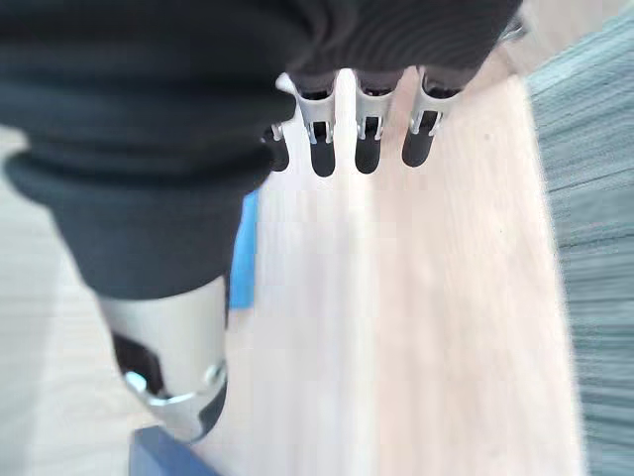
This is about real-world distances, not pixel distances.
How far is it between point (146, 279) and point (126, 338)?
2.0 cm

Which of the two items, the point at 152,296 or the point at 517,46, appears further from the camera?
the point at 517,46

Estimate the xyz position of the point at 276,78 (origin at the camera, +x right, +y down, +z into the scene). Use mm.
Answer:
(-5, -34, 61)

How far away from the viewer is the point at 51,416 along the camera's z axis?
1.195 ft

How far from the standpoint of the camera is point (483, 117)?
1.192 ft

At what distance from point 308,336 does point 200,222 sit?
0.522 ft

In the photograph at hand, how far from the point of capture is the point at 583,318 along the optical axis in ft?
1.35

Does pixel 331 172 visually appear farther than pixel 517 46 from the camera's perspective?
No

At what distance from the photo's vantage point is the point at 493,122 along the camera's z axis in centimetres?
36.5

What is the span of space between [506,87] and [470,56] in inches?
14.64

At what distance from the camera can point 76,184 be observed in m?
0.05

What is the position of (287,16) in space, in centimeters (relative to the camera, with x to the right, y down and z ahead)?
(-0.2, -4.1, 5.4)

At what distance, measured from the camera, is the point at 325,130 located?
14.2 cm

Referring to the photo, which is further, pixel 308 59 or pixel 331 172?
pixel 331 172

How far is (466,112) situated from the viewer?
1.180 feet

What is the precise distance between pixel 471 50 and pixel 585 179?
0.43 meters

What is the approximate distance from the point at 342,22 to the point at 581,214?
46.8cm

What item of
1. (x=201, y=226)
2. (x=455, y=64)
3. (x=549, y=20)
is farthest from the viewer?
(x=549, y=20)

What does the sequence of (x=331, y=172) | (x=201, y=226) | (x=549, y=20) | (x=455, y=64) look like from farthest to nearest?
(x=549, y=20) > (x=331, y=172) > (x=455, y=64) > (x=201, y=226)

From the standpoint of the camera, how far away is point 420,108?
0.13 metres

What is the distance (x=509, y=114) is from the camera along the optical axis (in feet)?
1.20

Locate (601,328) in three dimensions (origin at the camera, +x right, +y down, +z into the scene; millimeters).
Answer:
(389, 98, 404)

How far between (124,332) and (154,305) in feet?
0.04
